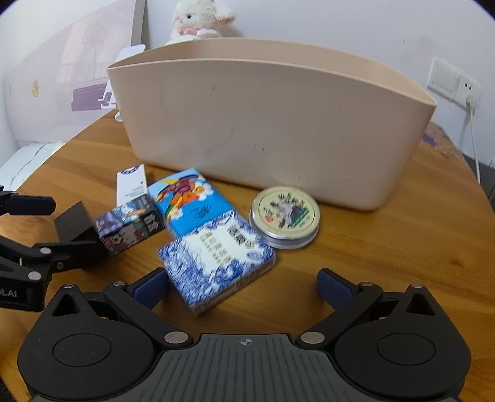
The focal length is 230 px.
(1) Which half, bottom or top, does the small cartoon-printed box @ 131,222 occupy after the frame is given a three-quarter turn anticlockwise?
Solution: top
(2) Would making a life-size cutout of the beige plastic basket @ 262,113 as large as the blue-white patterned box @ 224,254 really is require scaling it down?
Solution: yes
